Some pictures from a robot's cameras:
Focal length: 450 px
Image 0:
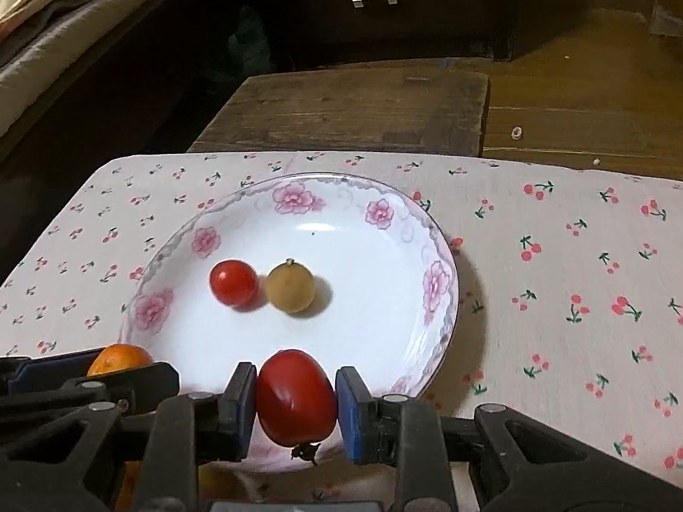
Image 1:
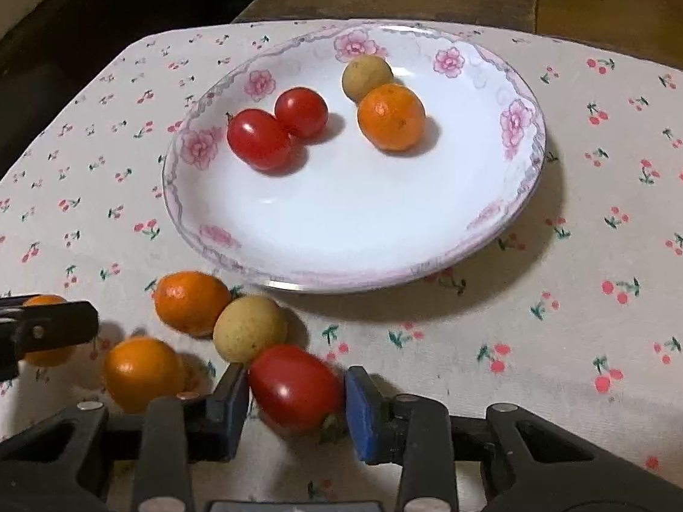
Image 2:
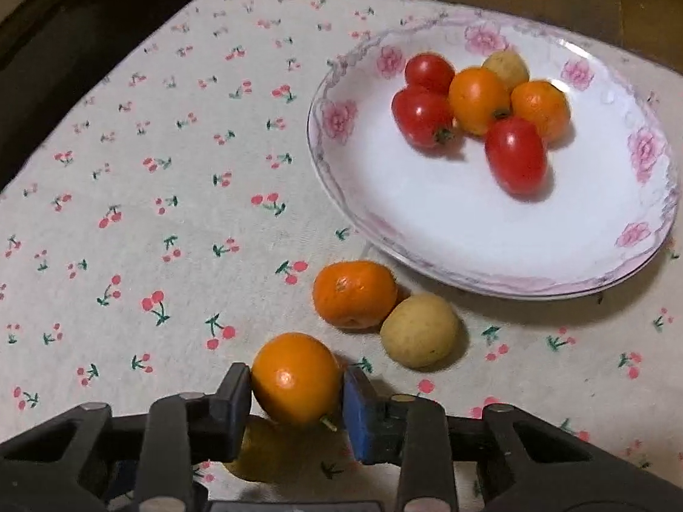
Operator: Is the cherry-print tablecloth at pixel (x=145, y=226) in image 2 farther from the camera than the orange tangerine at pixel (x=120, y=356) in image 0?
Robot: Yes
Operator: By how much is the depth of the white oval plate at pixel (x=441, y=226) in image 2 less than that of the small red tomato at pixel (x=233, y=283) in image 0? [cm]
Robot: 5.8 cm
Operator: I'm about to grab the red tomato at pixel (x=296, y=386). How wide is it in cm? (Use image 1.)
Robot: 3.0 cm
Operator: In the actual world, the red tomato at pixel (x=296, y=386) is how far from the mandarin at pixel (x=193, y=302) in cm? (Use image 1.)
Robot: 6.8 cm
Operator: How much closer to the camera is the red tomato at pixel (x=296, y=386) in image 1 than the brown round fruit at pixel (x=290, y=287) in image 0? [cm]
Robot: 11.0 cm
